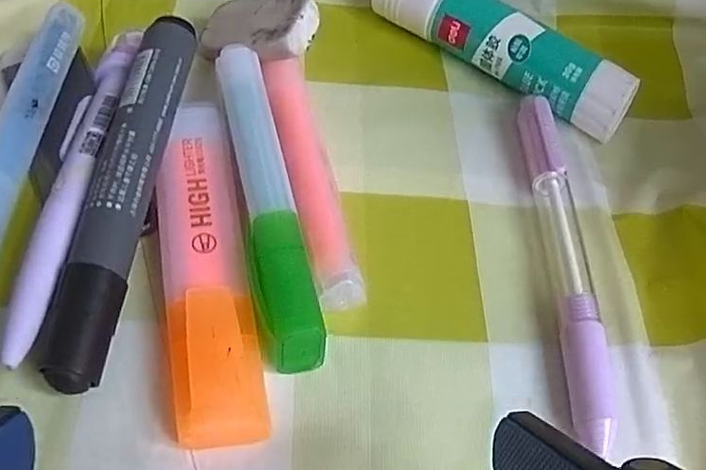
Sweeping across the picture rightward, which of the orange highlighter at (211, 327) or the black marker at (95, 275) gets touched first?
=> the black marker
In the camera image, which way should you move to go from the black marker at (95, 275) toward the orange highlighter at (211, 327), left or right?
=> right
